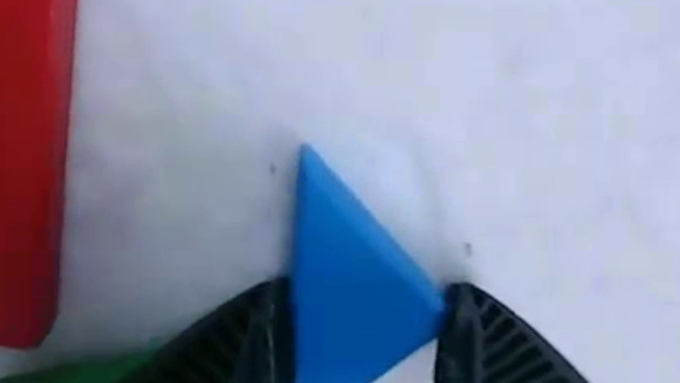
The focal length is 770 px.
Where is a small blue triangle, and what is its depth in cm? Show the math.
Location: (364, 302)
Endpoints: (291, 294), (442, 302)
Size in the image = sqrt((442 - 291)^2 + (302 - 294)^2) = 151 px
Physical size: about 2.1 cm
Depth = focal length * physical size / size in the image = 770 * 2.1 / 151 = 10.7 cm
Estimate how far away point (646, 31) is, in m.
0.099
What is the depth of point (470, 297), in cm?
10.8
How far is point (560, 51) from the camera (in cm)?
10.0
